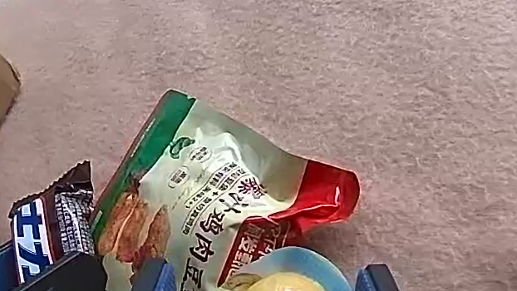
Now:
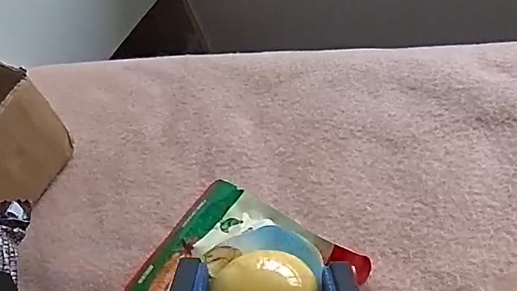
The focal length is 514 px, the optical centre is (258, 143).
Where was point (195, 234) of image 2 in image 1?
[144, 165]
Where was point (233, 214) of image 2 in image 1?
[184, 132]
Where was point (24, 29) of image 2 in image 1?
out of view
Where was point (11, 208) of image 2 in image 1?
moved
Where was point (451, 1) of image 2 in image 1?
out of view
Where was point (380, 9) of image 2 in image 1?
out of view
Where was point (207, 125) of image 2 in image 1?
[157, 26]
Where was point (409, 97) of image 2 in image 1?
out of view
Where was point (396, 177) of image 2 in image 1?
[389, 57]
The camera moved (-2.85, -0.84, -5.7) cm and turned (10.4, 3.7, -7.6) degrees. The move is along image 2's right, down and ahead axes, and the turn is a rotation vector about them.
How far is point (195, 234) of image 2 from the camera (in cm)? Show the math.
Same point in image 1: (144, 165)
Lens distortion: small
With the camera's turn undone = (144, 165) rotated by (-10.4, -3.7, 7.6) degrees = (97, 243)
Parallax in x = 97 − 195 = -98 px
Pixels from centre = 97 − 258 = -161 px
Depth = (focal length × move right − pixels from centre × move ahead) ÷ parallax = (514 × (-2.85) − (-161) × (-5.7)) ÷ (-98) = (-1464.9 − 917.7) ÷ (-98) = -2382.6 ÷ (-98) = 24.3 cm
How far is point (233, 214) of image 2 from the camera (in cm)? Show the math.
Same point in image 1: (184, 132)
Lens distortion: small
With the camera's turn undone = (184, 132) rotated by (-10.4, -3.7, 7.6) degrees = (145, 214)
Parallax in x = 145 − 233 = -88 px
Pixels from centre = 145 − 258 = -113 px
Depth = (focal length × move right − pixels from centre × move ahead) ÷ parallax = (514 × (-2.85) − (-113) × (-5.7)) ÷ (-88) = (-1464.9 − 644.1) ÷ (-88) = -2109 ÷ (-88) = 24.0 cm
